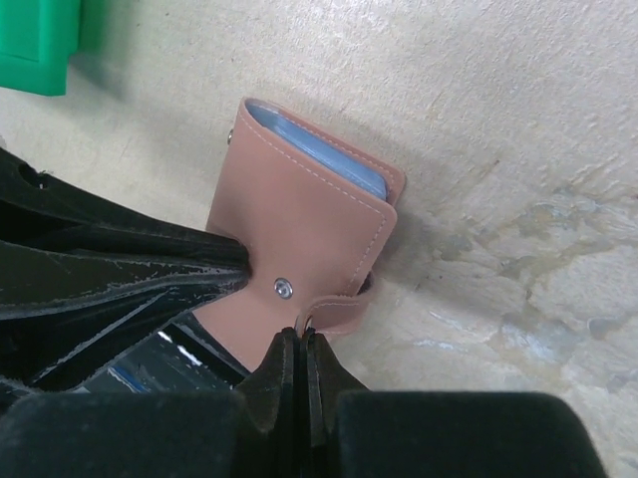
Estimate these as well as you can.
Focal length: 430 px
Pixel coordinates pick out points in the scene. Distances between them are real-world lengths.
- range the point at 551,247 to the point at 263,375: 4.1 inches.
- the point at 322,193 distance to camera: 5.8 inches.
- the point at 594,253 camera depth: 5.4 inches.
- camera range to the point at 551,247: 5.6 inches.
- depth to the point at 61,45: 7.5 inches.
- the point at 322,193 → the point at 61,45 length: 5.6 inches.
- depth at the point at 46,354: 5.1 inches.
